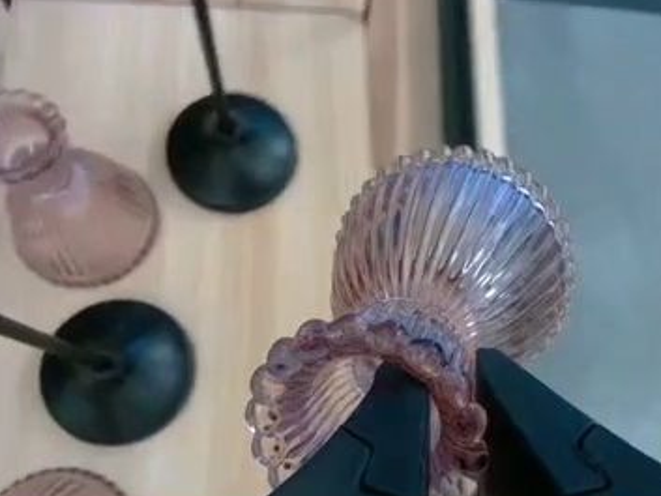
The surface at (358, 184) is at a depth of 338 mm.
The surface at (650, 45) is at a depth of 1494 mm.
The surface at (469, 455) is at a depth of 90 mm.
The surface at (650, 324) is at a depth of 1243 mm.
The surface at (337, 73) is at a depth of 362 mm.
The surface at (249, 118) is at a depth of 330 mm.
